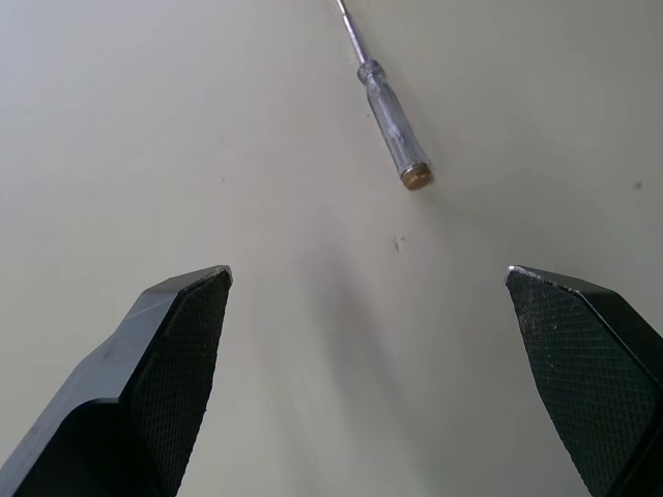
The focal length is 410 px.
Find out if the spot at (541, 292) is farther than 20 centimeters from the camera
Yes or no?
No

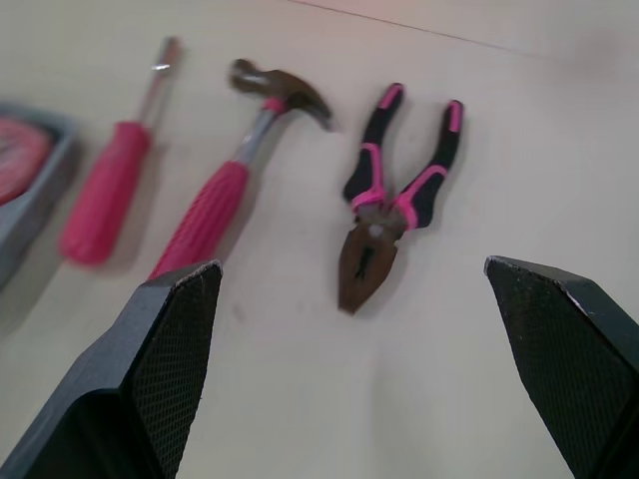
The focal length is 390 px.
Find out if the spot at (125, 151) is farther than 27 centimeters from the camera
Yes or no?
No

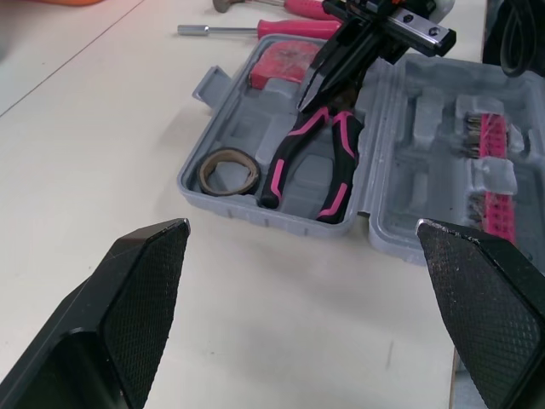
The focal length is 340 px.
Find out if the spot at (228, 175) is farther than 40 centimeters from the camera
Yes or no?
No

